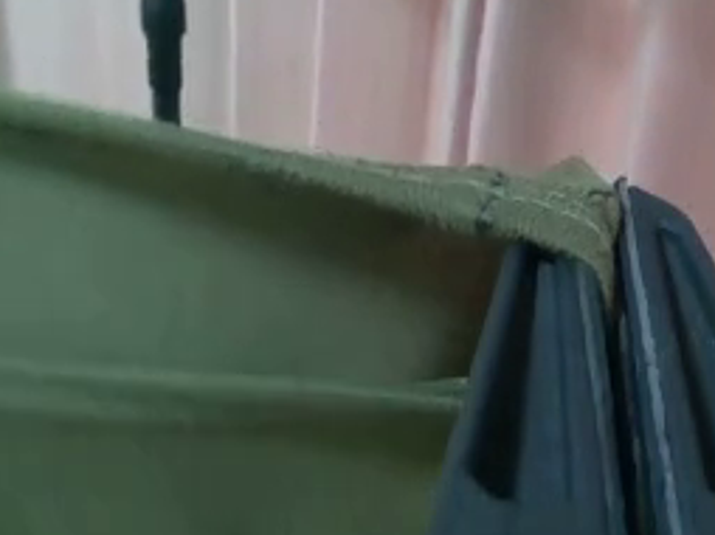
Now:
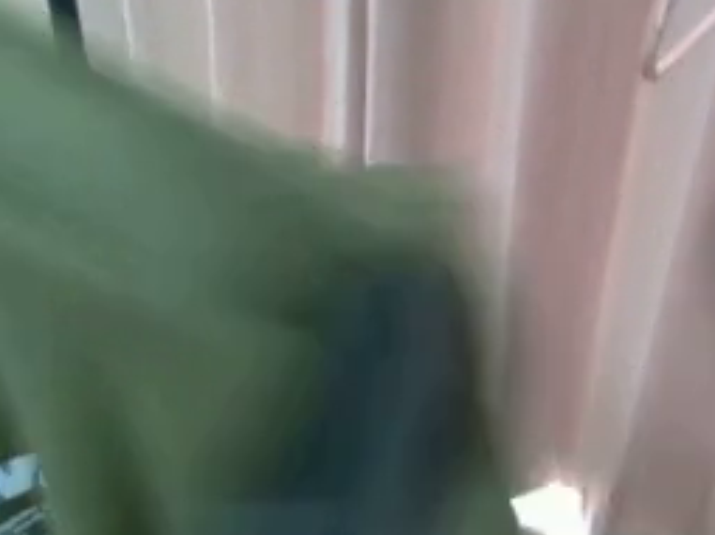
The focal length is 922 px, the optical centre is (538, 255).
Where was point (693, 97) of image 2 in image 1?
out of view
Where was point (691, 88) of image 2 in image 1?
out of view
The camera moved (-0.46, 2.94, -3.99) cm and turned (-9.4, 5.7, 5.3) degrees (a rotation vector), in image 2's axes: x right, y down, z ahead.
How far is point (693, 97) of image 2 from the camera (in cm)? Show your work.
In image 1: out of view, so can't triangulate
Depth by eye ≈ 79.4 cm
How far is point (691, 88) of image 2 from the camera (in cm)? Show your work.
In image 1: out of view, so can't triangulate
Depth by eye ≈ 79.1 cm
